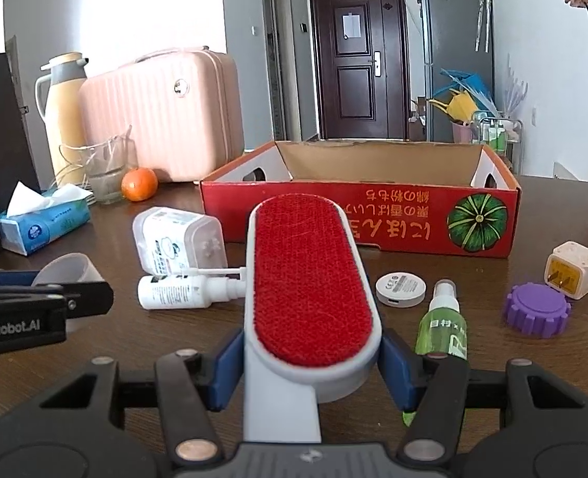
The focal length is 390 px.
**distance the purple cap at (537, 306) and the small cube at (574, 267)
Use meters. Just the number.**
0.062

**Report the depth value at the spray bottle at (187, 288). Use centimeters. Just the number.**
30.2

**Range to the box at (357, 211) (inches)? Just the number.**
14.4

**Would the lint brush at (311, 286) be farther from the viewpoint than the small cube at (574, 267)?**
Nope.

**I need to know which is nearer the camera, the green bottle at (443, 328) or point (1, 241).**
green bottle at (443, 328)

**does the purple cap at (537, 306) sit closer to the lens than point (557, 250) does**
Yep.

